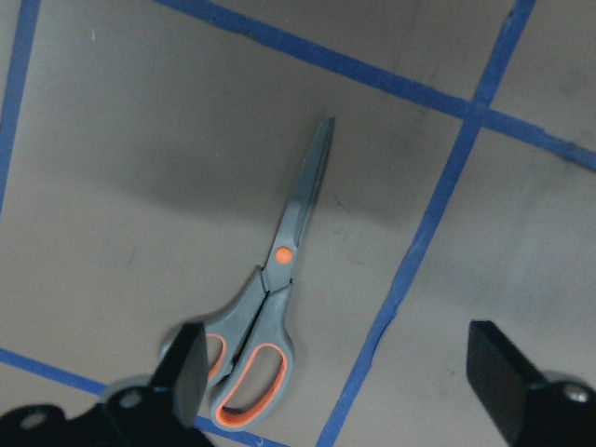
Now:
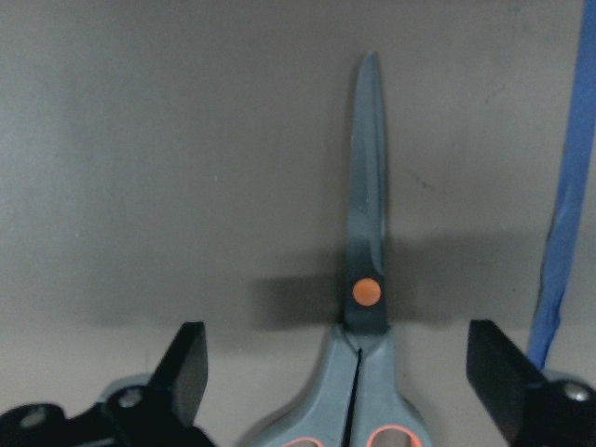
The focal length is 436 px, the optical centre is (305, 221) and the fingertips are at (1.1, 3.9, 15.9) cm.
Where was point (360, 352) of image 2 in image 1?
[268, 292]
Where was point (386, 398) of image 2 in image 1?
[274, 325]
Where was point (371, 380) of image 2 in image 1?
[268, 311]
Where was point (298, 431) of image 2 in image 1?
[214, 329]
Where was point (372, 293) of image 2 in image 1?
[287, 259]
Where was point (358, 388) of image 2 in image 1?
[260, 314]
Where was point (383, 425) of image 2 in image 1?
[267, 342]
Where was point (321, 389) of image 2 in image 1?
[236, 307]
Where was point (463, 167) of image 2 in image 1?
[364, 201]
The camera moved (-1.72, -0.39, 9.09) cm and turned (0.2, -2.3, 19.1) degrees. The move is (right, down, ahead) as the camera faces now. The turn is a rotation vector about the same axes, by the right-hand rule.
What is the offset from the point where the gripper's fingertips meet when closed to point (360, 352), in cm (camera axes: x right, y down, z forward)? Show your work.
In image 1: (268, 292)
Lens distortion: small
Corrected for the turn = (268, 292) rotated by (-0.2, 2.3, -19.1) degrees = (311, 299)
Disparity in y = 299 - 352 = -53 px
Pixels from centre = 299 - 221 = 78 px
Depth = (focal length * move down - pixels from centre * move ahead) / disparity = (436 * (-0.39) - 78 * 9.09) / (-53) = (-170.04 - 709.02) / (-53) = -879.06 / (-53) = 16.6 cm
Right of the camera = (x - centre x) * depth / focal length = (360 - 305) * 16.6 / 436 = 2.1 cm
Down from the camera = (y - centre y) * depth / focal length = (352 - 221) * 16.6 / 436 = 5.0 cm
From the fingertips = (right, down, depth) - fingertips = (2.1, 5.0, 16.6) - (1.1, 3.9, 15.9) = (1.0, 1.1, 0.7) cm
Is that point where the fingertips would close? maybe
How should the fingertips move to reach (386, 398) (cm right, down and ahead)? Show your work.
In image 1: (274, 325)
Lens distortion: small
Corrected for the turn = (274, 325) rotated by (-0.2, 2.3, -19.1) degrees = (327, 328)
Disparity in y = 328 - 398 = -70 px
Pixels from centre = 328 - 221 = 107 px
Depth = (focal length * move down - pixels from centre * move ahead) / disparity = (436 * (-0.39) - 107 * 9.09) / (-70) = (-170.04 - 972.63) / (-70) = -1142.67 / (-70) = 16.3 cm
Right of the camera = (x - centre x) * depth / focal length = (386 - 305) * 16.3 / 436 = 3.0 cm
Down from the camera = (y - centre y) * depth / focal length = (398 - 221) * 16.3 / 436 = 6.6 cm
From the fingertips = (right, down, depth) - fingertips = (3.0, 6.6, 16.3) - (1.1, 3.9, 15.9) = (1.9, 2.7, 0.4) cm
Is that point where the fingertips would close? no
